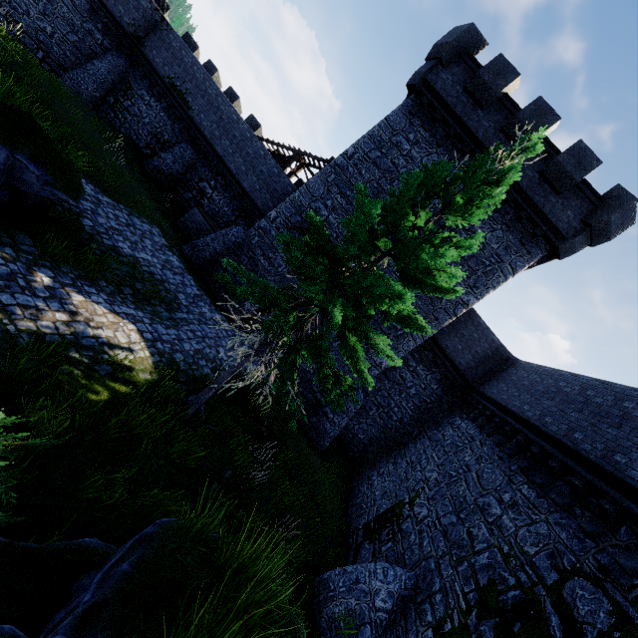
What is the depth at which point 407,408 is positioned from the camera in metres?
17.9

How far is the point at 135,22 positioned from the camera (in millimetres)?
20938

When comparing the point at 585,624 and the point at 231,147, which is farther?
the point at 231,147

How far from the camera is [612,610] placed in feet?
17.5

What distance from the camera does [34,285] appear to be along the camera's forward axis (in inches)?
274

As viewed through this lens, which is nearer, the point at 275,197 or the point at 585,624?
the point at 585,624

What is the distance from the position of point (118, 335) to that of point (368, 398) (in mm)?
13526

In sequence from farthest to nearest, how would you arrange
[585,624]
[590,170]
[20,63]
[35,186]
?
1. [20,63]
2. [590,170]
3. [35,186]
4. [585,624]

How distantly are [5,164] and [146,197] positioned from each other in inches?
407

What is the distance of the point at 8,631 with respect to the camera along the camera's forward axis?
7.84 feet

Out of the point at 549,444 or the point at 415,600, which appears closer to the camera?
the point at 415,600

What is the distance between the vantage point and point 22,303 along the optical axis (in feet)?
21.0

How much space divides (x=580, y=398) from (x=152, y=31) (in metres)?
31.2

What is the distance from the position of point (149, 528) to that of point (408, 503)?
10.5 meters

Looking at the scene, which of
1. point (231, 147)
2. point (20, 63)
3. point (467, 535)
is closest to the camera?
point (467, 535)

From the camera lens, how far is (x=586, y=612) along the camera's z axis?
18.2ft

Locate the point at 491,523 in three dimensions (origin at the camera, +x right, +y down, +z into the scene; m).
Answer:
(4.66, 5.52, 8.60)

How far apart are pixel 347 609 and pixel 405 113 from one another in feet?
62.7

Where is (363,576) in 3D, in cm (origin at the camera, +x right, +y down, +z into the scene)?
(119, 693, 858)

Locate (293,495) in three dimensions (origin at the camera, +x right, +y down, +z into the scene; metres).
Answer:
(-0.84, 5.88, 10.59)

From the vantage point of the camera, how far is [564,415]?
9.80m

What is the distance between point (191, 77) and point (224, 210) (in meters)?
8.96

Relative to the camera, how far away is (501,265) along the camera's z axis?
572 inches
